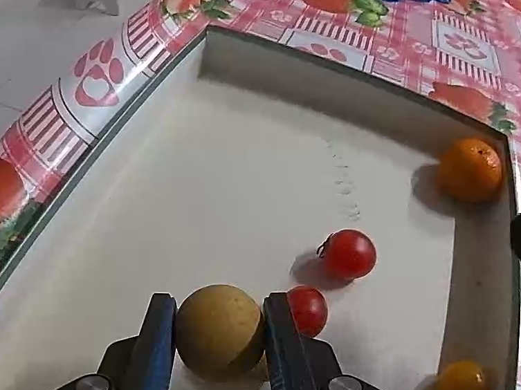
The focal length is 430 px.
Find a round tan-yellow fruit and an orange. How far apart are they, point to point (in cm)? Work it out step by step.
Round tan-yellow fruit: pixel (220, 330), depth ≈ 10.6 cm
Orange: pixel (469, 170), depth ≈ 21.1 cm
Difference across the image ≈ 14.9 cm
Depth difference = 21.1 − 10.6 = 10.5 cm
Distance = √(difference across the image² + depth difference²) = √(14.9² + 10.5²) = 18.2 cm
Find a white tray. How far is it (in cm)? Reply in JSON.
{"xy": [244, 166], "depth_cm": 23.3}
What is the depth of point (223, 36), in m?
0.26
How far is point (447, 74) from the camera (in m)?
0.32
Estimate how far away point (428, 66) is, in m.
0.32
